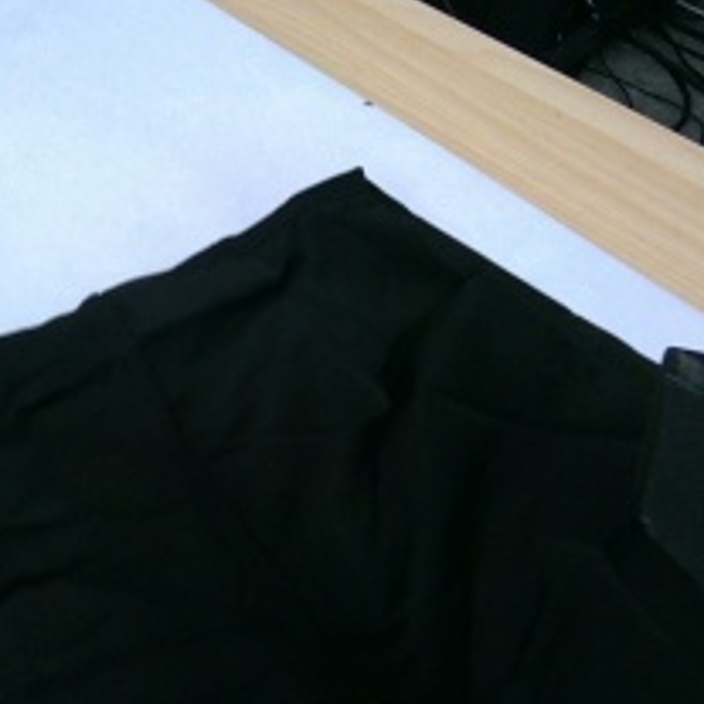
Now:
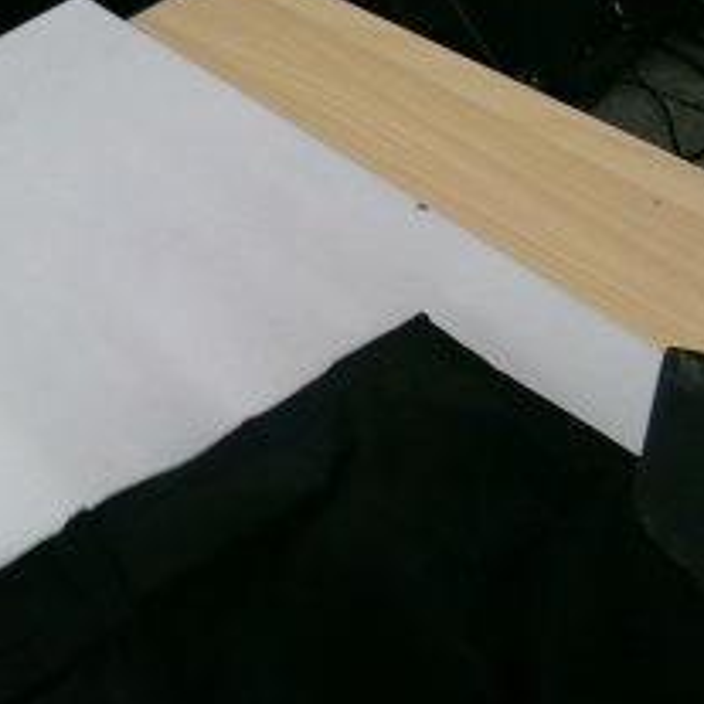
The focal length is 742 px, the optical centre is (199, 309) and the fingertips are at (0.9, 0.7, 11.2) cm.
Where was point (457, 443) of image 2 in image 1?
[375, 253]
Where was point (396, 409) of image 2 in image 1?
[331, 230]
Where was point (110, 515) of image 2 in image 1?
[116, 295]
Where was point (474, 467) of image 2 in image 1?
[386, 270]
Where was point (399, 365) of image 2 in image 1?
[336, 200]
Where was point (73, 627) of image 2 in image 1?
[88, 357]
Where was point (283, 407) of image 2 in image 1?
[251, 231]
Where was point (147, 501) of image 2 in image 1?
[146, 286]
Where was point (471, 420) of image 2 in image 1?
[386, 237]
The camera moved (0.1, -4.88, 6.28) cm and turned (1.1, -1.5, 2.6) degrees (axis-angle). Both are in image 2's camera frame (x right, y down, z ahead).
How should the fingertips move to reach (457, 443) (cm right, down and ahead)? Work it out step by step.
Match in image 1: (375, 253)
Lens distortion: small
With the camera's turn undone = (375, 253) rotated by (-1.1, 1.5, -2.6) degrees = (393, 259)
Shift in y = 259 - 443 = -184 px
Pixels from centre = 259 - 309 = -50 px
Depth = (focal length · move down - pixels from centre · move ahead) / shift = (742 · (-4.88) - (-50) · 6.28) / (-184) = (-3620.96 - (-314)) / (-184) = -3306.96 / (-184) = 18.0 cm
Right of the camera = (x - centre x) · depth / focal length = (457 - 199) · 18.0 / 742 = 6.3 cm
Down from the camera = (y - centre y) · depth / focal length = (443 - 309) · 18.0 / 742 = 3.3 cm
Offset = (right, down, depth) - fingertips = (6.3, 3.3, 18.0) - (0.9, 0.7, 11.2) = (5.4, 2.6, 6.8) cm
If I closed now, would that point be between the fingertips? no
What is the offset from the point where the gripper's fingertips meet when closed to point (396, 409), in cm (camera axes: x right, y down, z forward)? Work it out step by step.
Match in image 1: (331, 230)
Lens distortion: small
With the camera's turn undone = (331, 230) rotated by (-1.1, 1.5, -2.6) degrees = (347, 238)
Shift in y = 238 - 409 = -171 px
Pixels from centre = 238 - 309 = -71 px
Depth = (focal length · move down - pixels from centre · move ahead) / shift = (742 · (-4.88) - (-71) · 6.28) / (-171) = (-3620.96 - (-445.88)) / (-171) = -3175.08 / (-171) = 18.6 cm
Right of the camera = (x - centre x) · depth / focal length = (396 - 199) · 18.6 / 742 = 4.9 cm
Down from the camera = (y - centre y) · depth / focal length = (409 - 309) · 18.6 / 742 = 2.5 cm
Offset = (right, down, depth) - fingertips = (4.9, 2.5, 18.6) - (0.9, 0.7, 11.2) = (4.0, 1.8, 7.4) cm
If I closed now, would that point be between the fingertips? no
